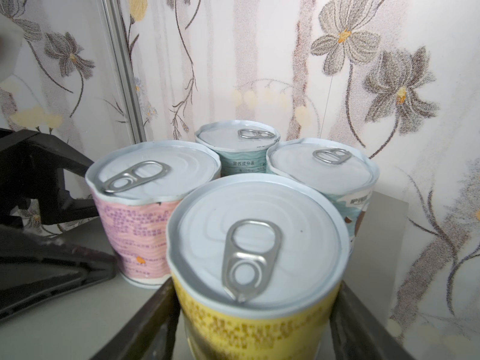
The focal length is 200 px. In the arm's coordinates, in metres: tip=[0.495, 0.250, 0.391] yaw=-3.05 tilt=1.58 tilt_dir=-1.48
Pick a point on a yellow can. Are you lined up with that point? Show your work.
Yellow can: pixel (258, 236)
Where the gripper would land if lowered vertically: (250, 289)
Gap right in the picture ≈ 0.002 m
Gap up in the picture ≈ 0.000 m
Picture right, in the arm's axes = (cos(yaw), sin(yaw)) = (cos(-3.05), sin(-3.05)) = (-0.996, -0.091)
Picture up, in the arm's axes = (-sin(yaw), cos(yaw)) = (0.091, -0.996)
Move = gap right × picture right + gap up × picture up = 0.002 × (-0.996, -0.091) + 0.000 × (0.091, -0.996) = (-0.002, 0.000) m
Target = tip + move = (0.495, 0.250) + (-0.002, 0.000) = (0.493, 0.250) m
Length of the move = √((-0.002)² + 0.000²) = 0.002 m
Lined up (within 0.02 m)? 0.002 < 0.02, so yes
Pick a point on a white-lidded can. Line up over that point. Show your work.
White-lidded can: pixel (140, 180)
Where the gripper would land if lowered vertically: (250, 289)
Gap right in the picture ≈ -0.063 m
Gap up in the picture ≈ 0.038 m
Picture right, in the arm's axes = (cos(yaw), sin(yaw)) = (cos(-3.05), sin(-3.05)) = (-0.996, -0.091)
Picture up, in the arm's axes = (-sin(yaw), cos(yaw)) = (0.091, -0.996)
Move = gap right × picture right + gap up × picture up = -0.063 × (-0.996, -0.091) + 0.038 × (0.091, -0.996) = (0.066, -0.032) m
Target = tip + move = (0.495, 0.250) + (0.066, -0.032) = (0.561, 0.218) m
Length of the move = √(0.066² + (-0.032)²) = 0.073 m
Lined up before moving (within 0.02 m)? 0.073 ≥ 0.02, so no
